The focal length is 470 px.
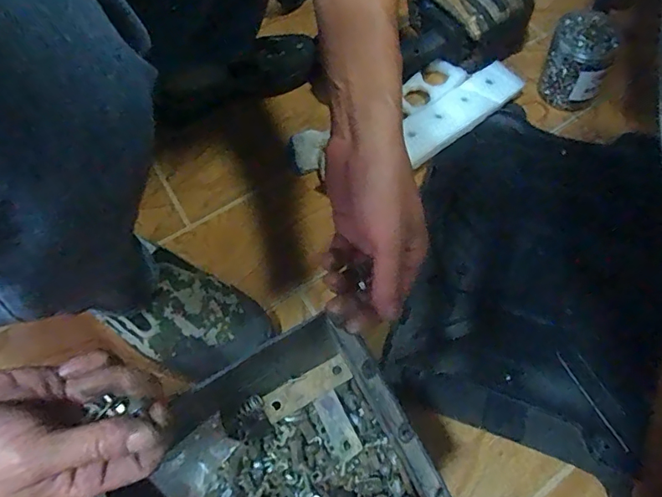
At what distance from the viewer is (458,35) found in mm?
615

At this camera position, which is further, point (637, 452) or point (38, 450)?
point (637, 452)

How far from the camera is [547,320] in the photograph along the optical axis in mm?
489

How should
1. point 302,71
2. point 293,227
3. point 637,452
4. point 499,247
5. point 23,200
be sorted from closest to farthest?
point 23,200 < point 637,452 < point 499,247 < point 293,227 < point 302,71

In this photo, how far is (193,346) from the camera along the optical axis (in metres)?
0.496

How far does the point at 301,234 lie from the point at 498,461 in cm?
32.8

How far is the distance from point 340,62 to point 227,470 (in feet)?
1.156

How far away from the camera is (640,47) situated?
61.4cm

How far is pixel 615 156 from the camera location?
1.805 ft

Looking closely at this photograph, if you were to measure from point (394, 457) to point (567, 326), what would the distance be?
0.226 m

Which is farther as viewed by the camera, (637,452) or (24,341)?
(24,341)

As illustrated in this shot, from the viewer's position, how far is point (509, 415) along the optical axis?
457 millimetres

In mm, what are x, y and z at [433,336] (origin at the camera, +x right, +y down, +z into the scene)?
(110, 93, 498)

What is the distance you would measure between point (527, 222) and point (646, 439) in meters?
0.252

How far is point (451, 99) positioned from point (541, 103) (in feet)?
0.454

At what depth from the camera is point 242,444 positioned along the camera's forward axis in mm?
436

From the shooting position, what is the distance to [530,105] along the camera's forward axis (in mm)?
638

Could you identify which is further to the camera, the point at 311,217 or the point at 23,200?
the point at 311,217

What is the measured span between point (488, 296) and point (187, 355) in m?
0.321

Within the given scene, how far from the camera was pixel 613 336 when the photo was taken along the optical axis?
468 millimetres

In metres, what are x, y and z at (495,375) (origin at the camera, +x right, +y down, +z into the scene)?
(0.169, 0.130, 0.475)

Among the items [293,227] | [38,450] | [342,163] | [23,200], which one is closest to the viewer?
[23,200]

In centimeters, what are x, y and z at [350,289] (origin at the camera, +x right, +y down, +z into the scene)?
(1.6, 3.0, 35.7)
